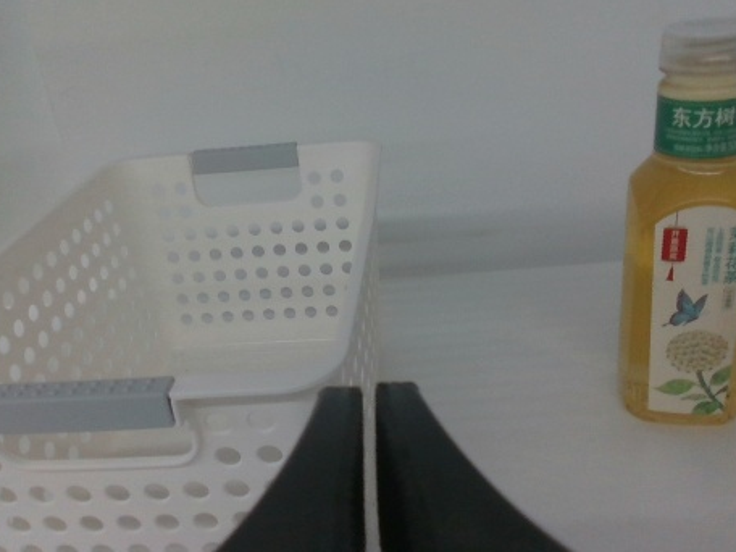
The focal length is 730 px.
**If the juice bottle at x=698, y=221 were knocked directly away from the dustbin at x=147, y=342, would it slide toward the left or right edge of the picture?**
Right

**For the dustbin at x=147, y=342 and the juice bottle at x=698, y=221 to be equally far from the camera by moving only the juice bottle at x=698, y=221, should the juice bottle at x=698, y=221 go away from the camera or toward the camera?**
Away from the camera

**From the camera's viewpoint, should the juice bottle at x=698, y=221 be moved right or left to close the sideways gap to the dustbin at x=147, y=342?**
Left

